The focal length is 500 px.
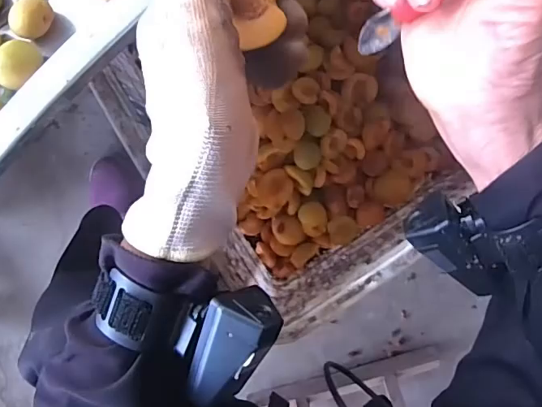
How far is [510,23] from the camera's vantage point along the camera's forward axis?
16.8cm

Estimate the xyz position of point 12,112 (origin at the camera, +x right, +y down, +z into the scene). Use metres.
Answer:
(-0.171, -0.058, 0.294)

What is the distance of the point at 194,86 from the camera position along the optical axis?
21.0 centimetres

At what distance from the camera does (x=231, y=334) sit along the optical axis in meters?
0.23

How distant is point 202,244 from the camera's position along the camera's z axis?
0.24m

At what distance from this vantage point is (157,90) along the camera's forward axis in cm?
22.3

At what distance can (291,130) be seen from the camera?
608 mm

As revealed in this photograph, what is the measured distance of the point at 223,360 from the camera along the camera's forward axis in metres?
0.24

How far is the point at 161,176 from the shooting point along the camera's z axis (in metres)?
0.23

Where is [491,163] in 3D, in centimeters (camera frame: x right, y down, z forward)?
(10.1, -1.8, 21.4)

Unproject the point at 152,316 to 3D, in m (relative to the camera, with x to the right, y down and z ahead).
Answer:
(-0.058, 0.056, 0.238)

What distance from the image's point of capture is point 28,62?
317 mm
